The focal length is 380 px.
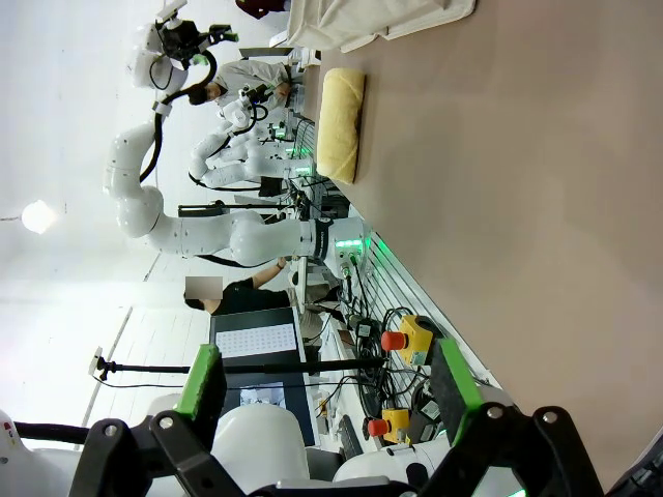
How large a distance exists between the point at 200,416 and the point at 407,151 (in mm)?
460

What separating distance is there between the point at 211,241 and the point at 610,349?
974 mm

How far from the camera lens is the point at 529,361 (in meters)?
0.259

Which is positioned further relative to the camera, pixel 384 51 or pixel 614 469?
pixel 384 51

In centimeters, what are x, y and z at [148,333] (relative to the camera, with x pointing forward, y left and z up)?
(422.8, 227.8, -96.9)

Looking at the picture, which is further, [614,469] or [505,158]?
[505,158]

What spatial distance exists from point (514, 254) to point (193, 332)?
4.596 meters

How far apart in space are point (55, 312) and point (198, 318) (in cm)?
208.6

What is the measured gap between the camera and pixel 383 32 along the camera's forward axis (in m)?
0.530

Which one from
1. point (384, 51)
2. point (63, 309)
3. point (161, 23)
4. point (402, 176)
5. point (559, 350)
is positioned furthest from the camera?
point (63, 309)

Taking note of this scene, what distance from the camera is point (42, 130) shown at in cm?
436.0

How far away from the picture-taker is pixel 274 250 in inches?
41.70

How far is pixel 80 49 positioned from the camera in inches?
162.35

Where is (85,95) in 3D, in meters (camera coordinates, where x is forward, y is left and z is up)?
(4.423, 3.700, 2.400)

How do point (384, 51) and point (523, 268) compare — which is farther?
point (384, 51)

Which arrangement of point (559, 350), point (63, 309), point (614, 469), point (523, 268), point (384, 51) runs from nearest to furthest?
1. point (614, 469)
2. point (559, 350)
3. point (523, 268)
4. point (384, 51)
5. point (63, 309)

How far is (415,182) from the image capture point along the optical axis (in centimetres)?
47.1

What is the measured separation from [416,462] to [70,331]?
16.144 ft

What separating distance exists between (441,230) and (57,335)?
16.444 ft

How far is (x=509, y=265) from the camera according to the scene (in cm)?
29.1

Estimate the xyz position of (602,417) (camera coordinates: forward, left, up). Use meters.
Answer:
(0.180, -0.173, -0.104)

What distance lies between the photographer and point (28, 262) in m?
4.695

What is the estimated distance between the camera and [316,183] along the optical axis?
7.117ft
